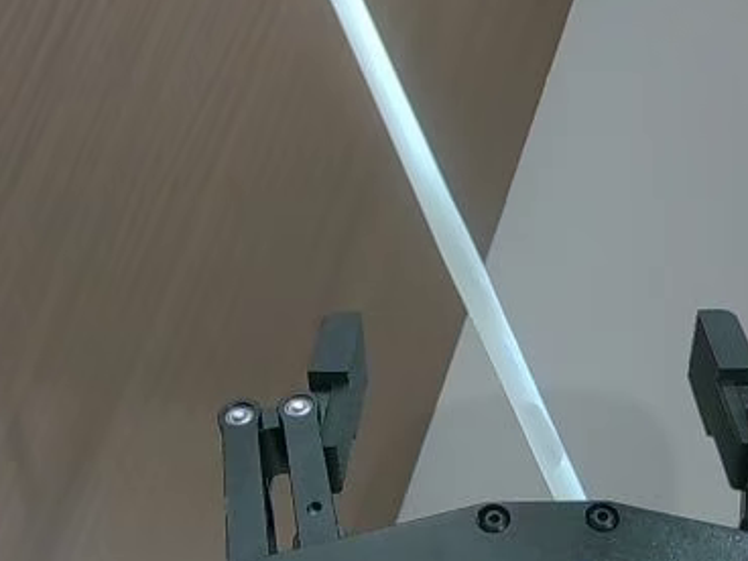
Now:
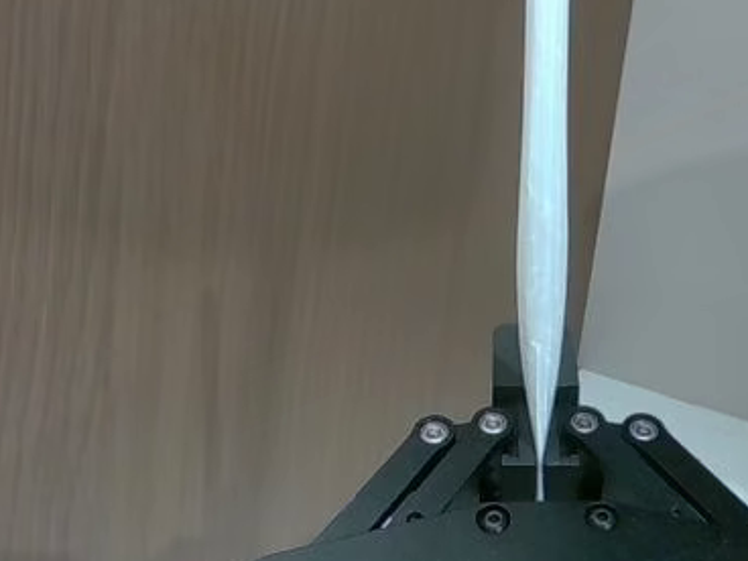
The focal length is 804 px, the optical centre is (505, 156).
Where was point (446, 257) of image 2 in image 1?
hidden
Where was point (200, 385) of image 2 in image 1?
[18, 510]
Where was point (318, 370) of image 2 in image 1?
[135, 520]
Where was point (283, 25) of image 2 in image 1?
[180, 205]
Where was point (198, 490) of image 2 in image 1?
out of view
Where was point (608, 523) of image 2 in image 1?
on the gripper
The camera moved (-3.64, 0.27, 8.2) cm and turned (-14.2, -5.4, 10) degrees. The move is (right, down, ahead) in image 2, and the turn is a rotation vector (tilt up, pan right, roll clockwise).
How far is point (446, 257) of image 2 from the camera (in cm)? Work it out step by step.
In image 1: hidden, so can't triangulate
Depth by eye ≈ 51.3 cm
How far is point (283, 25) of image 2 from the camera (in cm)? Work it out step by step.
In image 1: (180, 205)
Lens distortion: small
With the camera's turn undone = (180, 205) rotated by (14.2, 5.4, -10) degrees = (259, 55)
Parallax in y = 55 - 25 = 30 px
Pixels from centre = 55 - 156 = -101 px
Depth = (focal length × move down - pixels from centre × move ahead) / parallax = (804 × 0.27 - (-101) × 8.2) / 30 = (217.08 - (-828.2)) / 30 = 1045.28 / 30 = 34.8 cm
